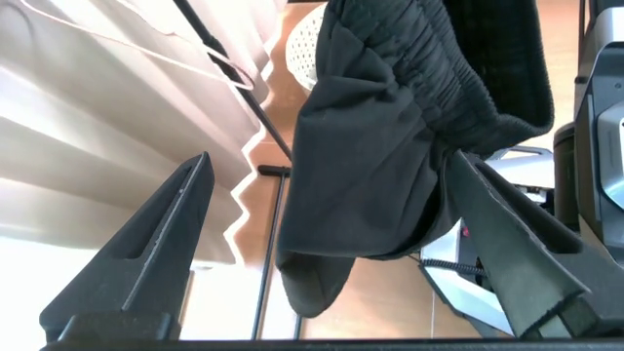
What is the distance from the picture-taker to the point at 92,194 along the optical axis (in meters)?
0.638

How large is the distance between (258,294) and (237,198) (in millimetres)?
398

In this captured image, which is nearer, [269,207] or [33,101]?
[33,101]

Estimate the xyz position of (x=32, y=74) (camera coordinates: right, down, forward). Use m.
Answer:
(-0.443, -0.164, 0.502)

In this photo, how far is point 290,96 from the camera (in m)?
1.473

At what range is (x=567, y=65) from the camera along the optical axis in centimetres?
128.9

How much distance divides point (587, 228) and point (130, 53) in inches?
32.77

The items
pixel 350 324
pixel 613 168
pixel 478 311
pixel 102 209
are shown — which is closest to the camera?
pixel 613 168

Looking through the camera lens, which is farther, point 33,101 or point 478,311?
point 478,311

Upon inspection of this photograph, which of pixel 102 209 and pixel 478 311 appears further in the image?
pixel 478 311

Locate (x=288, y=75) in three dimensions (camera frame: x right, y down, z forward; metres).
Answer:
(-0.097, -0.479, 1.497)

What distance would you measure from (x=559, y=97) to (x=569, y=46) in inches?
10.16

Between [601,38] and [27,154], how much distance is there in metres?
0.845

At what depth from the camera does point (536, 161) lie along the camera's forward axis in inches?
36.55

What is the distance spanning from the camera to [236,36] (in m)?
1.036

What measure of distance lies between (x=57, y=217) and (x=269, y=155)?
36.56 inches

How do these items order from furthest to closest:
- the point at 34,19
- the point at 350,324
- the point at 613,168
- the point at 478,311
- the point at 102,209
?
the point at 350,324
the point at 478,311
the point at 102,209
the point at 34,19
the point at 613,168

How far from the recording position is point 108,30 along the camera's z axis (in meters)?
0.610

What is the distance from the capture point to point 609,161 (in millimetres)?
349

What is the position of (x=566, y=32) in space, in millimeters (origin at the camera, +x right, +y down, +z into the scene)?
(1107, -616, 1333)

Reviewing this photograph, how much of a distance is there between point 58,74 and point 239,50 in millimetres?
644

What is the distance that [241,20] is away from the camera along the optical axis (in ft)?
3.450

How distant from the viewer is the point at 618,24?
1.246 feet
